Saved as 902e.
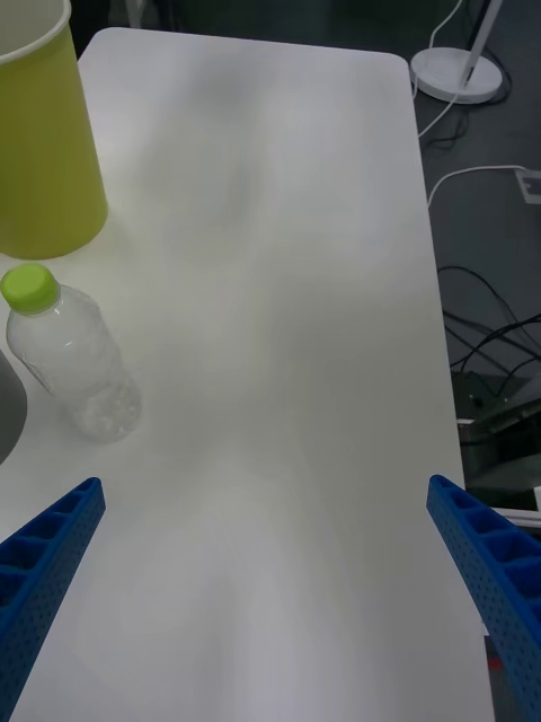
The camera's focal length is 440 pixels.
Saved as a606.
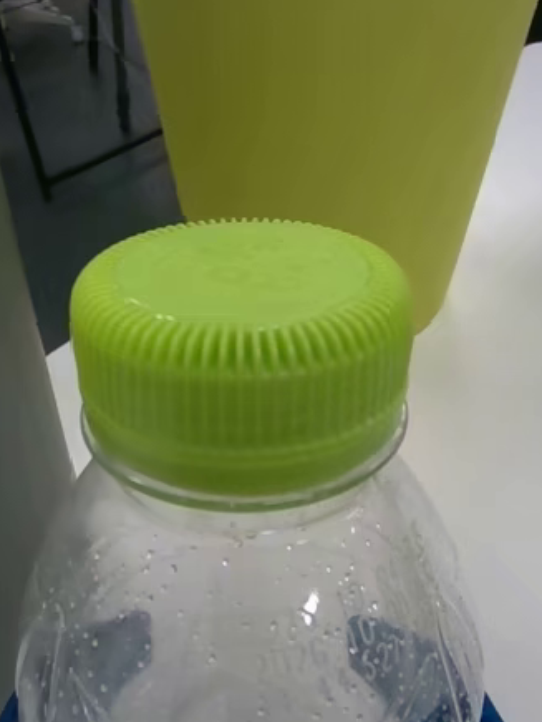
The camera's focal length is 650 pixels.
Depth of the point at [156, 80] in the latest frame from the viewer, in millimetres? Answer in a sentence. It's roughly 326 millimetres from the lens.
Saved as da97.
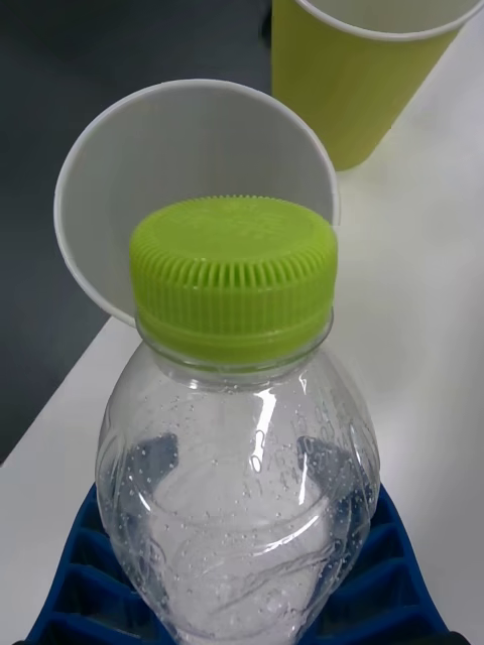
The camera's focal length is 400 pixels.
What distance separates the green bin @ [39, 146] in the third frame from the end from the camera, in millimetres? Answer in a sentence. I'd say 433 millimetres.
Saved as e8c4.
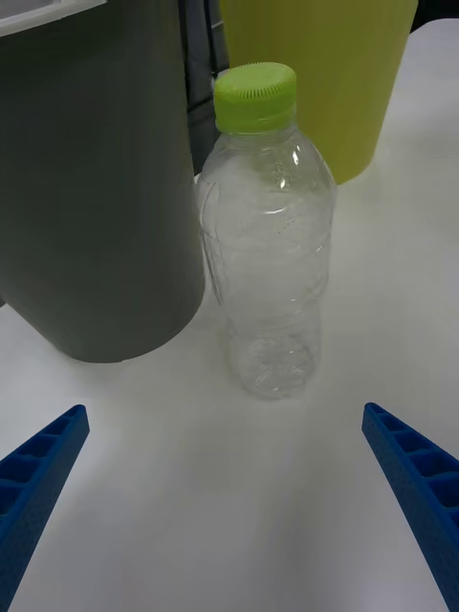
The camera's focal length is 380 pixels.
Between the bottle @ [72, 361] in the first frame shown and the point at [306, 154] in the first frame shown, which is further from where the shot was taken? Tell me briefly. Farther: the point at [306, 154] in the first frame shown
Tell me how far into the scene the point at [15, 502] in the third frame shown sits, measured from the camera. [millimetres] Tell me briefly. Estimated at 441 millimetres.
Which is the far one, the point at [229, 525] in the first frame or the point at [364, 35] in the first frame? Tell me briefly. the point at [364, 35] in the first frame
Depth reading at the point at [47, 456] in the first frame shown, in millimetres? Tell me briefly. Depth: 424 millimetres.
